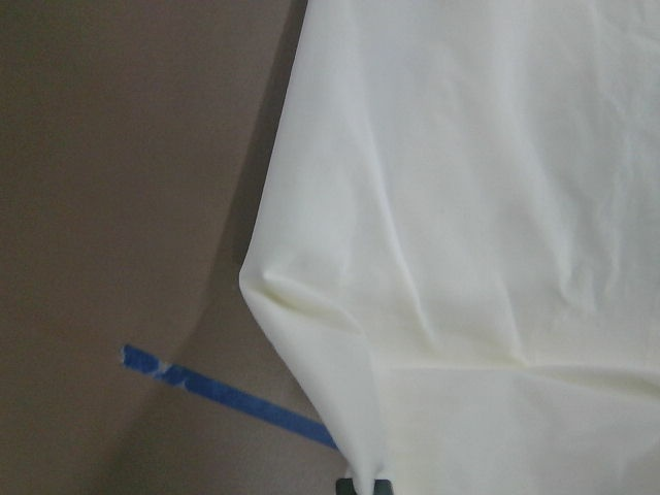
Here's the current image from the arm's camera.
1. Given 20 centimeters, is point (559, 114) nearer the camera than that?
Nope.
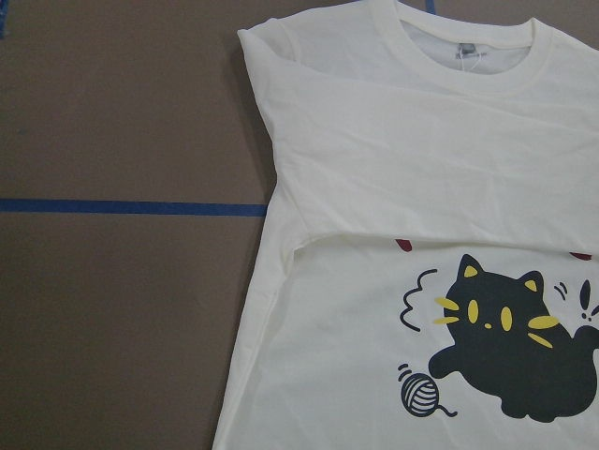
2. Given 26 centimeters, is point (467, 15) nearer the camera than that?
Nope.
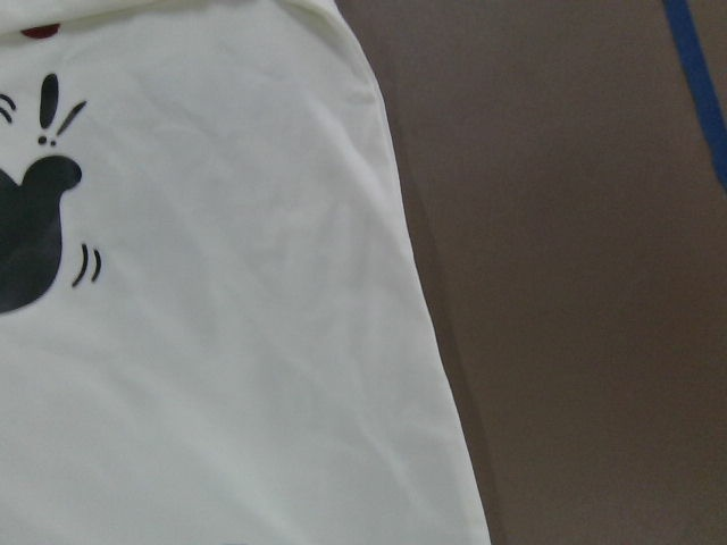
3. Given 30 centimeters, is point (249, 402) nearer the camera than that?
Yep.
